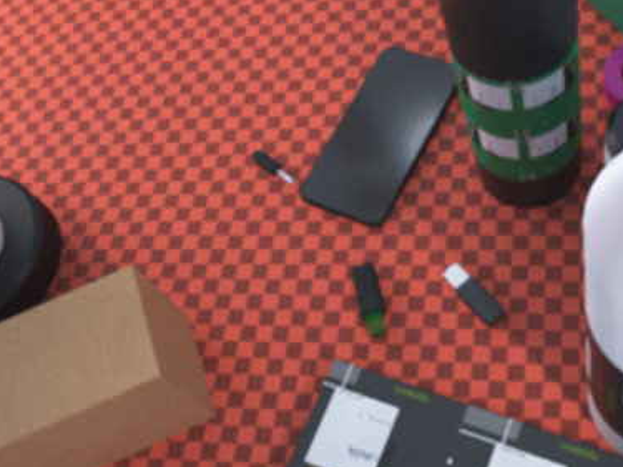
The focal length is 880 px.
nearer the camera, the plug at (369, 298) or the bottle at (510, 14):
bottle
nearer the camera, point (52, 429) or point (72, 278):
point (52, 429)
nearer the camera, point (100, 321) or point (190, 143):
point (100, 321)
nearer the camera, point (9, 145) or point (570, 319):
point (570, 319)
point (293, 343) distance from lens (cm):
61.2
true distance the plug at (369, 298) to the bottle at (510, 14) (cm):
22.9
